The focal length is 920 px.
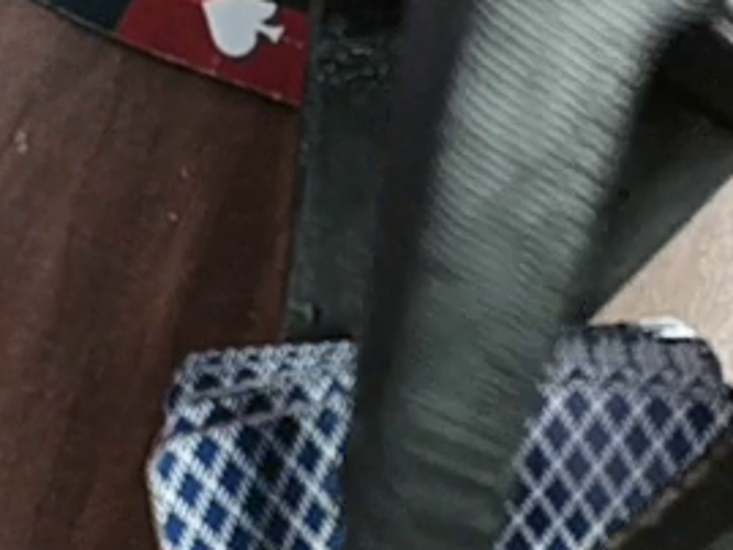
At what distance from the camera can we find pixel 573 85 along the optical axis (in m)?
0.048

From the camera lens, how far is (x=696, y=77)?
0.183ft

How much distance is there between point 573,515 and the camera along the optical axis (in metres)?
0.078

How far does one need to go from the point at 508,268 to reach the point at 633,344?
41 millimetres

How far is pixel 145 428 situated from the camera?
6.06 inches

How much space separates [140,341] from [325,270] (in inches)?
2.27

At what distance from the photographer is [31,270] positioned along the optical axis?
0.159 metres

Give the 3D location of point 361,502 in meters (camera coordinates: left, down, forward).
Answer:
(0.000, 0.015, 0.061)

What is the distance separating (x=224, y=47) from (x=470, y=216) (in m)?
0.123

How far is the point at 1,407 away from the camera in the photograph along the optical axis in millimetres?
154

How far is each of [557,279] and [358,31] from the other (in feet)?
0.215

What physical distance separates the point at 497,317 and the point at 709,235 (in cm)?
11.9

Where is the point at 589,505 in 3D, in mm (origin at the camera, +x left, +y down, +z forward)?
(-20, 21, 78)

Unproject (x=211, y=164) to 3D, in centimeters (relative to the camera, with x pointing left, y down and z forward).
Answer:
(2.8, -2.0, 16.2)

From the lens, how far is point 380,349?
2.26 inches

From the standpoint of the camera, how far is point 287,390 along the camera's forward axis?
0.286 feet

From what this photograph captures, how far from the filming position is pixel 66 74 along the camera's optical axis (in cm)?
16.5

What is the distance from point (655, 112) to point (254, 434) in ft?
0.220
